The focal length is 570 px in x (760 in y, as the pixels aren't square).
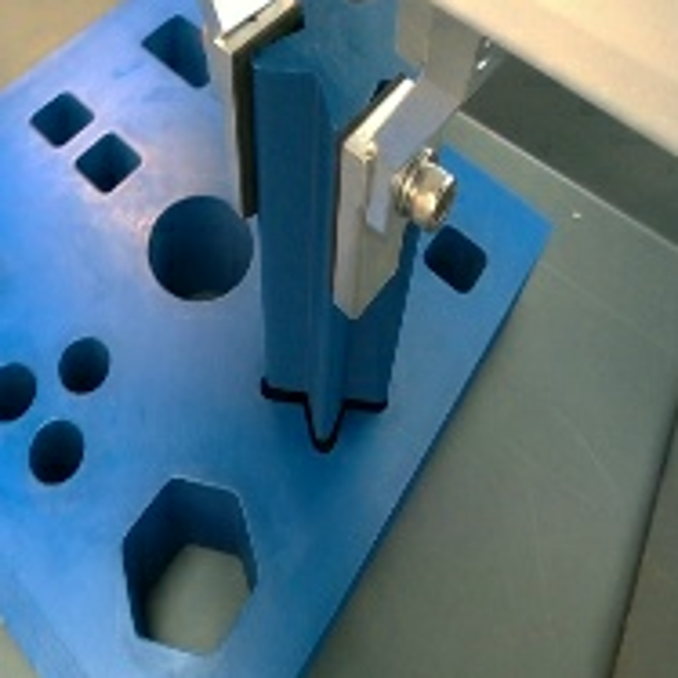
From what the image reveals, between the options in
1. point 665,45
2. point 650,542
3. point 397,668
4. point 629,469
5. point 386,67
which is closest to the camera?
point 665,45

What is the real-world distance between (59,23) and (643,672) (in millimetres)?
416

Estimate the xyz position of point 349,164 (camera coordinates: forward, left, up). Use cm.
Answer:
(11.5, -0.2, 2.6)

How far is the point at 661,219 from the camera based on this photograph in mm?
338

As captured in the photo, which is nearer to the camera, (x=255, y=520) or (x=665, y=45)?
(x=665, y=45)

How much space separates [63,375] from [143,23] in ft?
0.521

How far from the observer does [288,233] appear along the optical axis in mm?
148

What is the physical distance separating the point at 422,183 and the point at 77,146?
19.4cm

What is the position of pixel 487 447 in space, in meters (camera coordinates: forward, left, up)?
(0.267, -0.067, -0.037)

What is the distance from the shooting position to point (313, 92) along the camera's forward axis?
126 mm

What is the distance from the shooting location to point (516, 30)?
0.076 metres

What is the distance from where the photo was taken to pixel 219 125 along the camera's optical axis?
0.863ft

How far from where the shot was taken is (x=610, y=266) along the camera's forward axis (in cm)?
32.7

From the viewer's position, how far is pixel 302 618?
0.571 feet

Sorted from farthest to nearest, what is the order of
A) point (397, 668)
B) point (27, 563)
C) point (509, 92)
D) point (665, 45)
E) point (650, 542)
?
point (509, 92)
point (650, 542)
point (397, 668)
point (27, 563)
point (665, 45)

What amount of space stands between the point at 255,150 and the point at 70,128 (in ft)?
0.579

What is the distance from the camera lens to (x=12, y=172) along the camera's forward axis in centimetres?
23.5

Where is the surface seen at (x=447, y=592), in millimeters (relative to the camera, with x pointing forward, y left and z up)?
(235, -44, -78)

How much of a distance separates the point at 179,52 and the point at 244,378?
166mm

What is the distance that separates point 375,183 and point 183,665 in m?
0.120

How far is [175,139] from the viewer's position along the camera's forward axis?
25.6 centimetres

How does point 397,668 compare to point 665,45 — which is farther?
point 397,668
